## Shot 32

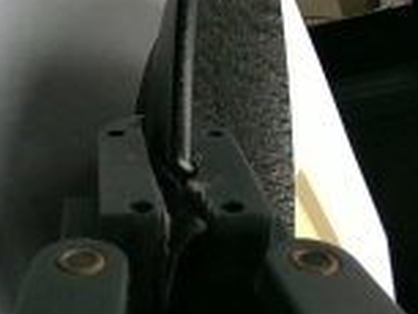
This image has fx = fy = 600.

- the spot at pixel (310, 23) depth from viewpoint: 4.9 feet.
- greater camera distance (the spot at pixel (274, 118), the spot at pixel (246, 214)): The spot at pixel (274, 118).
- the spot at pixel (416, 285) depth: 4.3 feet.
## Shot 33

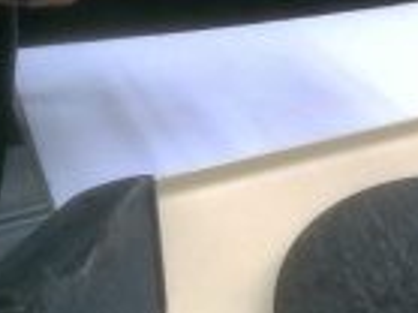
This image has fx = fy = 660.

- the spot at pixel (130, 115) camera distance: 1.6 feet.
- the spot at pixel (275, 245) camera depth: 1.1 feet.
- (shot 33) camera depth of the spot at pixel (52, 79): 1.8 feet.
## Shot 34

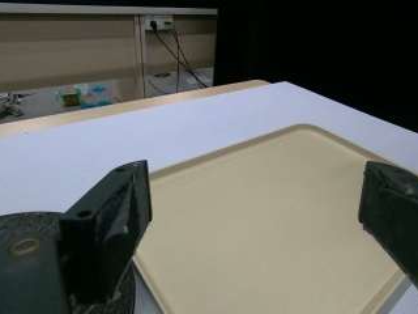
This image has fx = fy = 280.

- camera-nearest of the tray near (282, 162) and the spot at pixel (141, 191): The spot at pixel (141, 191).
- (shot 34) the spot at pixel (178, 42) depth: 4.6 feet.
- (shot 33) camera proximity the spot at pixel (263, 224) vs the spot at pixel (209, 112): The spot at pixel (263, 224).
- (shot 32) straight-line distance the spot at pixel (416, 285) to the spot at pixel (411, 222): 0.4 feet.
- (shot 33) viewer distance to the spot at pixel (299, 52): 1.9 feet.
